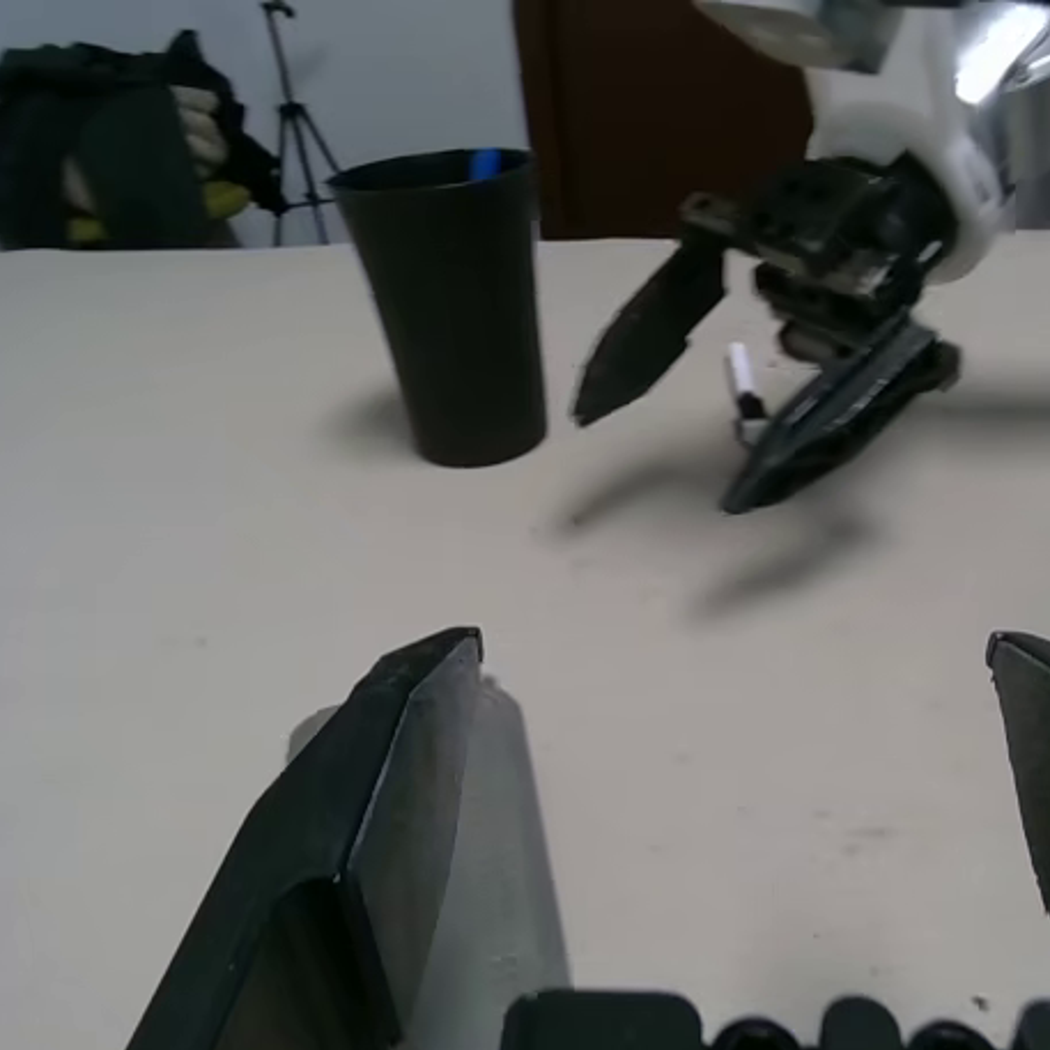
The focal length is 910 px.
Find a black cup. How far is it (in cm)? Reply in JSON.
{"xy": [446, 240], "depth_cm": 33.1}
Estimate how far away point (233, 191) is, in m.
1.692
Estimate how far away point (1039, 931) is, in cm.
18.8
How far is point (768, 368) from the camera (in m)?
0.462
